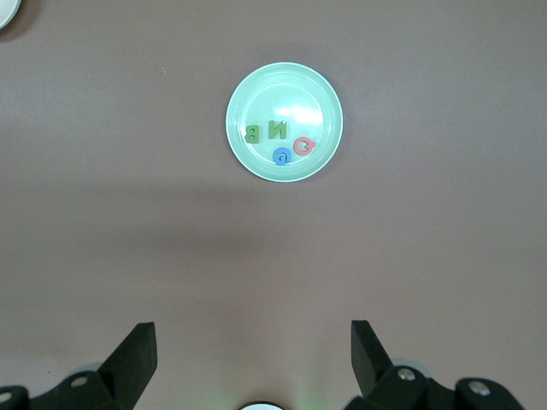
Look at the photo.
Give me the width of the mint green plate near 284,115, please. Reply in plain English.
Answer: For the mint green plate near 284,115, the width is 7.8 in.
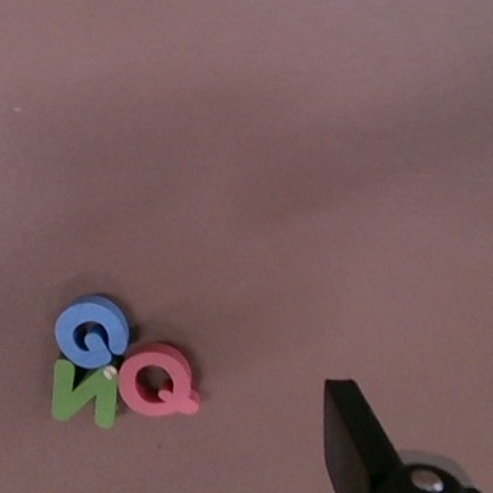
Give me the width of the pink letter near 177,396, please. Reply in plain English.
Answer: For the pink letter near 177,396, the width is 1.3 in.
